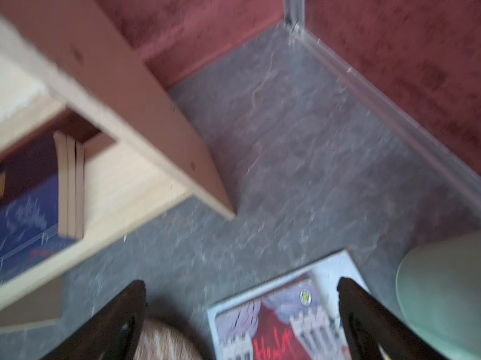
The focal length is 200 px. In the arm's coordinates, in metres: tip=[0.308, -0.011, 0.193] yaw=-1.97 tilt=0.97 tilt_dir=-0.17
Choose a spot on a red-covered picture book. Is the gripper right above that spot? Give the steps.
Red-covered picture book: pixel (281, 324)
Where the gripper would land: (285, 289)
Gap right in the picture ≈ -0.009 m
Gap up in the picture ≈ -0.034 m
Picture right, in the arm's axes = (cos(yaw), sin(yaw)) = (cos(-1.97), sin(-1.97)) = (-0.389, -0.921)
Picture up, in the arm's axes = (-sin(yaw), cos(yaw)) = (0.921, -0.389)
Move = gap right × picture right + gap up × picture up = -0.009 × (-0.389, -0.921) + (-0.034) × (0.921, -0.389) = (-0.028, 0.022) m
Goal = tip + move = (0.308, -0.011) + (-0.028, 0.022) = (0.280, 0.011) m
Length of the move = √((-0.028)² + 0.022²) = 0.036 m
Lined up (within 0.02 m)? 0.036 ≥ 0.02, so no
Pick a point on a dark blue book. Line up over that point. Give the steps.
Dark blue book: pixel (6, 225)
Where the gripper would land: (285, 289)
Gap right in the picture ≈ -0.276 m
Gap up in the picture ≈ 0.056 m
Picture right, in the arm's axes = (cos(yaw), sin(yaw)) = (cos(-1.97), sin(-1.97)) = (-0.389, -0.921)
Picture up, in the arm's axes = (-sin(yaw), cos(yaw)) = (0.921, -0.389)
Move = gap right × picture right + gap up × picture up = -0.276 × (-0.389, -0.921) + 0.056 × (0.921, -0.389) = (0.159, 0.232) m
Goal = tip + move = (0.308, -0.011) + (0.159, 0.232) = (0.467, 0.221) m
Length of the move = √(0.159² + 0.232²) = 0.281 m
Lined up to begin with (within 0.02 m)? 0.281 ≥ 0.02, so no
